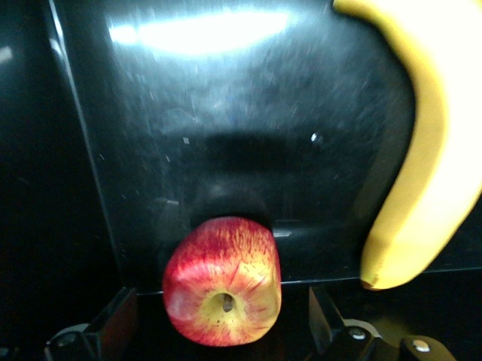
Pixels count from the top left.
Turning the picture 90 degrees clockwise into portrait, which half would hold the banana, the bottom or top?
bottom

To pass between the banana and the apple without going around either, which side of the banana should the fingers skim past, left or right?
left

